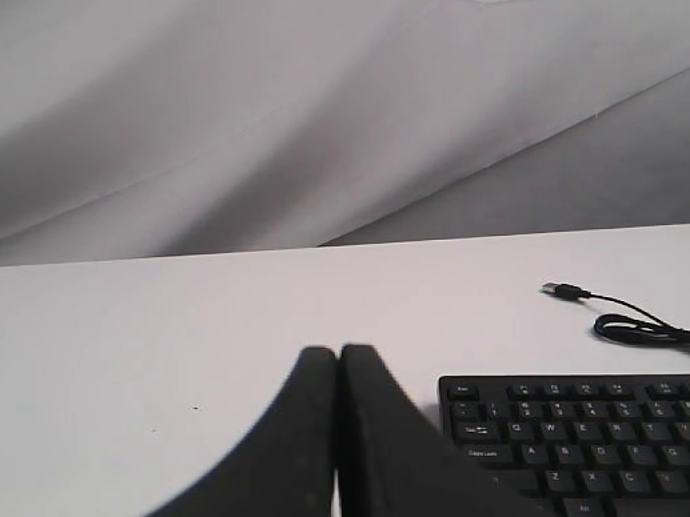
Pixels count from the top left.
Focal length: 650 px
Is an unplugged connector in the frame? yes
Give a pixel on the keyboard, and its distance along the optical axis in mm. (602, 436), 376 millimetres
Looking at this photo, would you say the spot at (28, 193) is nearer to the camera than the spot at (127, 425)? no
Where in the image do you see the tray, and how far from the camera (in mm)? no tray in view
